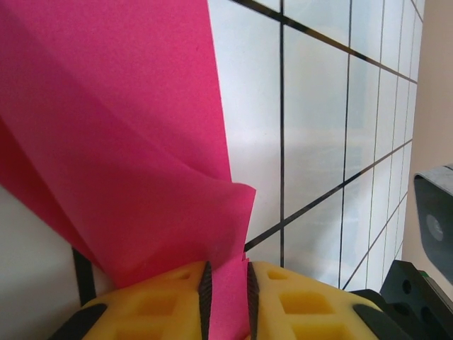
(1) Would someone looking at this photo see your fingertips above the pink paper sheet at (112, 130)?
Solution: no
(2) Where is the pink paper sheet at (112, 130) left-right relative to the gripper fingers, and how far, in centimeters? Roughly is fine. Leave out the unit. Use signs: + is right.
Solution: -3
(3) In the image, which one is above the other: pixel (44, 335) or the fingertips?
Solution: the fingertips
